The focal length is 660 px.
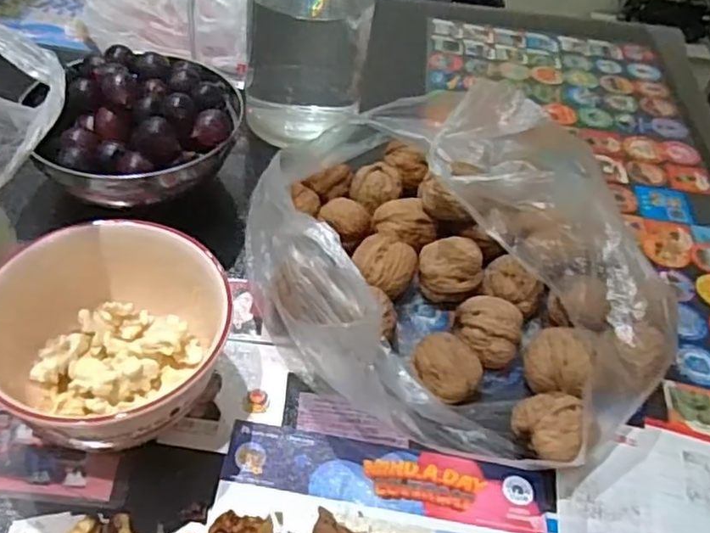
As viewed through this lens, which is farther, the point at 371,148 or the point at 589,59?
the point at 589,59

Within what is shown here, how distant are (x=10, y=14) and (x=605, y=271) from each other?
546 mm

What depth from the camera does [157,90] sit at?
0.404 m

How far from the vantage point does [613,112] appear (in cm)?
57.8

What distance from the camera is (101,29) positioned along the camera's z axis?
0.510m

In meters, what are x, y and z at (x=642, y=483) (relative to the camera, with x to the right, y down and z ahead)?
(0.140, 0.106, 0.344)

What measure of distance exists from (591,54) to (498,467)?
0.463 metres

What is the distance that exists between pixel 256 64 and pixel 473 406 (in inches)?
10.93

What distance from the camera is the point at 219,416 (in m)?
0.335

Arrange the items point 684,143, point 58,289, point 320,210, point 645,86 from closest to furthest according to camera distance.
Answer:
point 58,289 → point 320,210 → point 684,143 → point 645,86

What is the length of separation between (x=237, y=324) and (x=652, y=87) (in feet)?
1.487

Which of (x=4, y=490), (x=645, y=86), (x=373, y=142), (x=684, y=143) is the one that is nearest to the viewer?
(x=4, y=490)

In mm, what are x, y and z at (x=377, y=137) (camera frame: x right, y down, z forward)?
(14, -89, 448)

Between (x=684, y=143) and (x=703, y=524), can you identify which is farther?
(x=684, y=143)

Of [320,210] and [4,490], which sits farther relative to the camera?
[320,210]

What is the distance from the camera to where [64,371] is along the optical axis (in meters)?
0.315

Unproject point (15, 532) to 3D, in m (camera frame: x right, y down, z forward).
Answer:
(-0.148, 0.116, 0.281)

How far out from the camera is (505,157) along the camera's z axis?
43.5 centimetres

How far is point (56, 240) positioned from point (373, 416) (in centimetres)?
18.4

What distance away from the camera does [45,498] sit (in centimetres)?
29.5

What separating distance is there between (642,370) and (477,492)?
4.07 inches

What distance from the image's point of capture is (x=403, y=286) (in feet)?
1.251

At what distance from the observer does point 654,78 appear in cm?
62.4
